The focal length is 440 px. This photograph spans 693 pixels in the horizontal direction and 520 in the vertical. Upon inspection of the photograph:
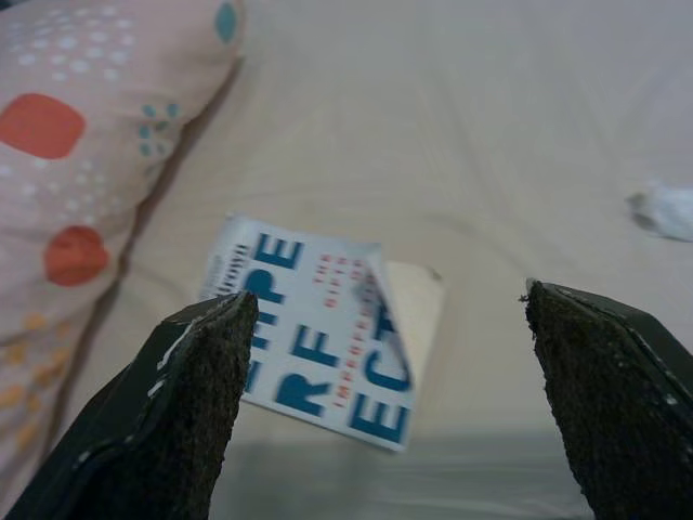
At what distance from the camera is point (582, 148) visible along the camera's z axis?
0.429m

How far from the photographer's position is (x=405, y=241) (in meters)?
0.402

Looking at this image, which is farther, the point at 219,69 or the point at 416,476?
the point at 219,69

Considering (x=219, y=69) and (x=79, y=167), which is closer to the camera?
(x=79, y=167)

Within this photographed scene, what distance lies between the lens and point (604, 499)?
7.5 centimetres

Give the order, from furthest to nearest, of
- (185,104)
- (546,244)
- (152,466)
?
(185,104)
(546,244)
(152,466)

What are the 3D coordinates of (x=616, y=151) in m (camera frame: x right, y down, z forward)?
(0.258, -0.108, 0.420)

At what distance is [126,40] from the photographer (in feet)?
1.330

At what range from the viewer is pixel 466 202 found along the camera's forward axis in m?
0.416

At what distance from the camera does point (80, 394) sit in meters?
0.372

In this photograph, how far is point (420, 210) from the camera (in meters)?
0.418

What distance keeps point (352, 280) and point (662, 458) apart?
29.2 cm

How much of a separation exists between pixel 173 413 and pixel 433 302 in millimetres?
295

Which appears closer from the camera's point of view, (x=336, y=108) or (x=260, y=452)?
(x=260, y=452)

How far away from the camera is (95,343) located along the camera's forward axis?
0.394 meters

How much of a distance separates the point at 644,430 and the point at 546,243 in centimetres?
34.4

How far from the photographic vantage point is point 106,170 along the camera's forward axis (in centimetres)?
36.7

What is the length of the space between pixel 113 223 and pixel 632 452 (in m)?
0.401

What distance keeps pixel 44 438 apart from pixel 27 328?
8.7 centimetres

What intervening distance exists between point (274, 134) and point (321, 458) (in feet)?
1.130

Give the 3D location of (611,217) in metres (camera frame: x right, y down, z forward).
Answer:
(0.230, -0.041, 0.384)

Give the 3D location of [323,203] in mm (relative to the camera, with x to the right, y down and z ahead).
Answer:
(-26, -60, 440)

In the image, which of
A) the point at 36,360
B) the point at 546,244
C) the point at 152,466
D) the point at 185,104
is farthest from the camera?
the point at 185,104
